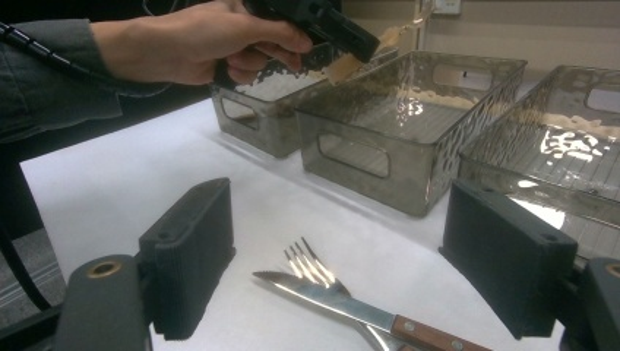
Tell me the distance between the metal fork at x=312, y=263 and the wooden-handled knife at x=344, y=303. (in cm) 4.9
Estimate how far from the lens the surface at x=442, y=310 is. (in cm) 21.1
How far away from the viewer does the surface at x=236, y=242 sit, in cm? 28.5
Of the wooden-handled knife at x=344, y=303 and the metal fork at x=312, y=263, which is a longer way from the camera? metal fork
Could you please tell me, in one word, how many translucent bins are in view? Three
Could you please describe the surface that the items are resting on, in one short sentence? The items are resting on a flat white surface.
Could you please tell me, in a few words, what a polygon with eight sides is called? An octagon
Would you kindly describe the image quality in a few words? Slightly soft and grainy
